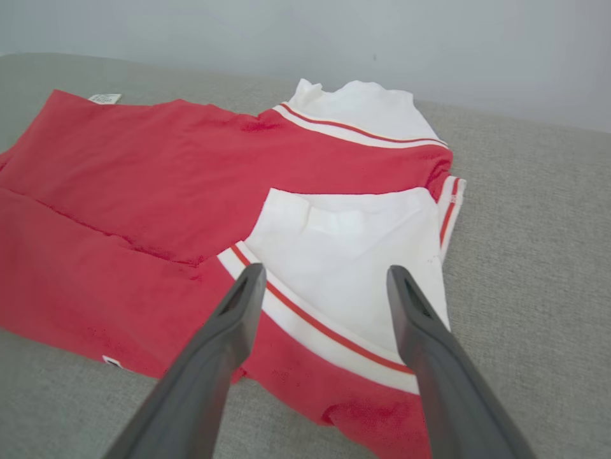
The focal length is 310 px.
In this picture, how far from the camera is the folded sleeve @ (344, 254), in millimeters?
200
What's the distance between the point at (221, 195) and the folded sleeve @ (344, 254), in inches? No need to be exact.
4
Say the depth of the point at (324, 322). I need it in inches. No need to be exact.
7
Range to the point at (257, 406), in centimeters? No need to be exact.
17
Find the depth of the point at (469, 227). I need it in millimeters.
215
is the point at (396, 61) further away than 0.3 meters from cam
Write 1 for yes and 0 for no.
1
